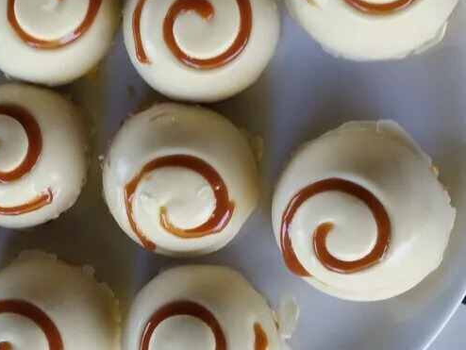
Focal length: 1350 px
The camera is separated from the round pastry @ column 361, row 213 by 40.3 cm.
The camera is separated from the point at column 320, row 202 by 40.7 cm.
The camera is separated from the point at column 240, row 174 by 42.6 cm.
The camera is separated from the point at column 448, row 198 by 41.9 cm.
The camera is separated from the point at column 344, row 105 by 43.5 cm.
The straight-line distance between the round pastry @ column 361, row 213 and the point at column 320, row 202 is 1.3 cm.
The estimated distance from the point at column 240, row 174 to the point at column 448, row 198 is 6.5 cm.
